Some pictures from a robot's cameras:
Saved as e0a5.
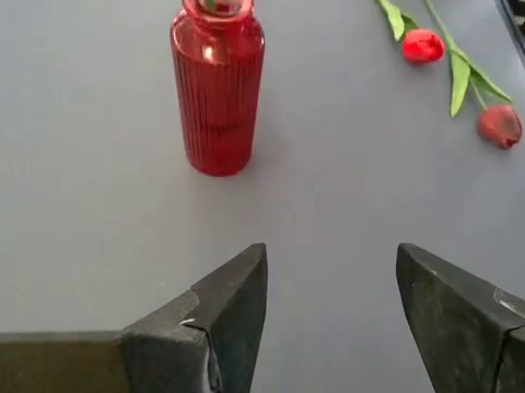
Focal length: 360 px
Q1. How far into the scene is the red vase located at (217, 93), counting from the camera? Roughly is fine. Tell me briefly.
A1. Maybe 20 cm.

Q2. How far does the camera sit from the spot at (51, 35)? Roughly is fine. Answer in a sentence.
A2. It's 33 cm away.

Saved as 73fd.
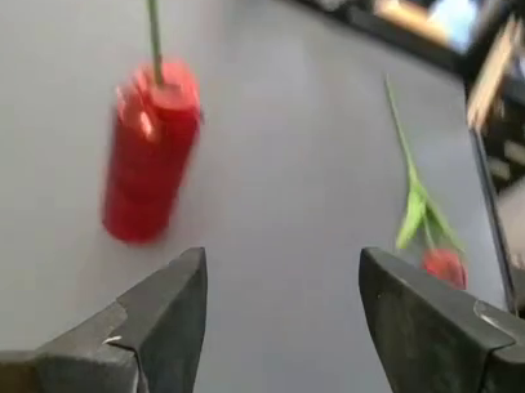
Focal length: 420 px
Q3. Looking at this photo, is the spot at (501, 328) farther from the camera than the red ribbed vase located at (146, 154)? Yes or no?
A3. No

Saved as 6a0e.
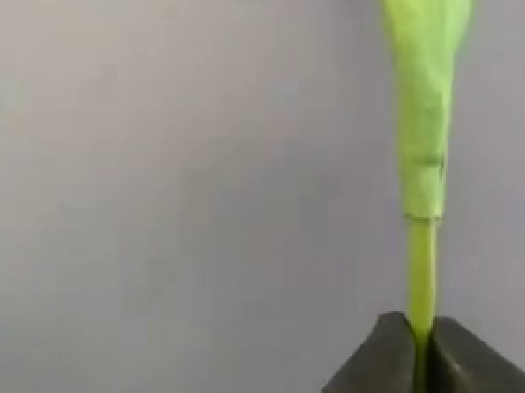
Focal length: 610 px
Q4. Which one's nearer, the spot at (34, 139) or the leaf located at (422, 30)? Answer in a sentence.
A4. Pretty sure it's the leaf located at (422, 30).

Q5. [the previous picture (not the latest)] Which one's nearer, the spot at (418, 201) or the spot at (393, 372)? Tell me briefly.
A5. The spot at (393, 372), by the look of it.

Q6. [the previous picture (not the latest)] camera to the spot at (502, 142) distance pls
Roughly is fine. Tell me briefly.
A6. Estimated at 73 cm.

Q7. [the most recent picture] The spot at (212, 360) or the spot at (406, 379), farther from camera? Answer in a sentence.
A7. I think the spot at (212, 360).

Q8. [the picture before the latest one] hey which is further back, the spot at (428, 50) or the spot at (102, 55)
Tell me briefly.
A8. The spot at (428, 50), I'd say.

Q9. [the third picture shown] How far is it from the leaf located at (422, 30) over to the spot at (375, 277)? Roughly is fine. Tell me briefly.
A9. About 7 cm, straight-line.

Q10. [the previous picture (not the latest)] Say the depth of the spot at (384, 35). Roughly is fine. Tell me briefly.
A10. Somewhere near 64 cm.

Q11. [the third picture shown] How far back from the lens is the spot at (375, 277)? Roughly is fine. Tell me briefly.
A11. About 15 cm from the camera.

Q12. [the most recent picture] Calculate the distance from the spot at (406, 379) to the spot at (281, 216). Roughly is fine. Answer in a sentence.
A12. It comes to 7 cm.

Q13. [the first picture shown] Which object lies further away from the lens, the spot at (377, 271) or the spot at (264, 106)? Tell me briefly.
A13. Farther: the spot at (264, 106)

